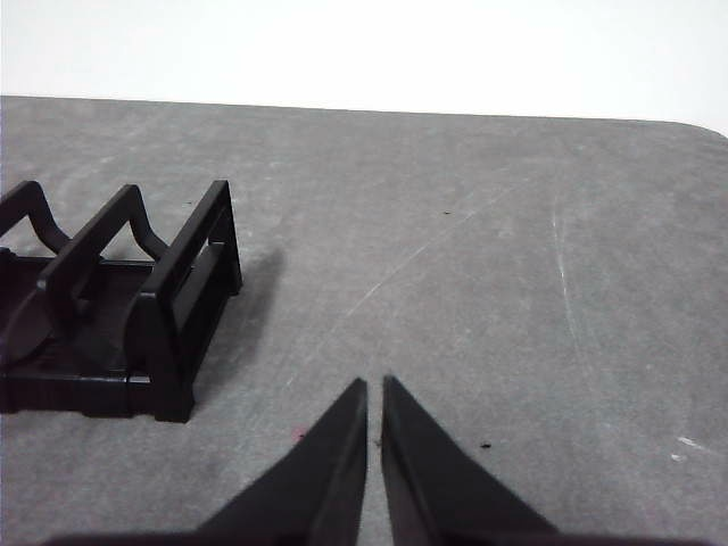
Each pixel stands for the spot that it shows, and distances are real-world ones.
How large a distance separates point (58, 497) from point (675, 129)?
0.755 metres

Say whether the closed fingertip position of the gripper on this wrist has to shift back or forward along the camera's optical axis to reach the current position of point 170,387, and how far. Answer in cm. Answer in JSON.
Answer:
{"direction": "forward", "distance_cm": 12.1}

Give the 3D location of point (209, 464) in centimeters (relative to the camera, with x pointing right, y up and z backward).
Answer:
(-7.5, -8.8, -23.5)

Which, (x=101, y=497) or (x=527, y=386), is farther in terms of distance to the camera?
(x=527, y=386)

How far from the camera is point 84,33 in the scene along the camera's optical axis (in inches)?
25.36

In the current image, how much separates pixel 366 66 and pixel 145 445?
0.556 meters

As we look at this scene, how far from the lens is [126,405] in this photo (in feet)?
0.827

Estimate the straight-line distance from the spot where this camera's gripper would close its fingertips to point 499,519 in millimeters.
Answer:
58

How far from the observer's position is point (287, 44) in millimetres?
652

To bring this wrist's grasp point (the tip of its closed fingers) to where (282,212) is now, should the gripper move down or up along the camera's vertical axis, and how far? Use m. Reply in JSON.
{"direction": "up", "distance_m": 0.081}

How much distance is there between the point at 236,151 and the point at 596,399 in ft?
1.416

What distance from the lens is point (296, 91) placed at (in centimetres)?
68.3

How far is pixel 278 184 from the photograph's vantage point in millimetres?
487

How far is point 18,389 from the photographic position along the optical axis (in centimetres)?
25.0

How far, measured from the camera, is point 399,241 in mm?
408

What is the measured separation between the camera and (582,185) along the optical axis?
1.678 feet

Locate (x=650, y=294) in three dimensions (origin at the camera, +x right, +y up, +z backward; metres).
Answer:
(0.194, -0.016, -0.361)

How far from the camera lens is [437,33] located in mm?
645

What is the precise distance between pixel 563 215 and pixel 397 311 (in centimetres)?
21.1

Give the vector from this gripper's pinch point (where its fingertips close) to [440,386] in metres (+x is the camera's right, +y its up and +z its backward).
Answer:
(0.036, -0.033, -0.158)

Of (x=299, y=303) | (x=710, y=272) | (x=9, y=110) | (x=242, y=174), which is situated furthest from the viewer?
(x=9, y=110)

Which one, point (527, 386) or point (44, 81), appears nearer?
point (527, 386)

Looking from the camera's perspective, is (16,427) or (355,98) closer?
(16,427)

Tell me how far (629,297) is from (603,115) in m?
0.430

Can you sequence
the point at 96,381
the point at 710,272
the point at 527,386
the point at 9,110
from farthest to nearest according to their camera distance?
the point at 9,110 > the point at 710,272 > the point at 527,386 > the point at 96,381

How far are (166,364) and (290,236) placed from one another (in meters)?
0.189

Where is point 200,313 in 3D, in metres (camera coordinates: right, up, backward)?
(-0.094, -0.023, -0.282)
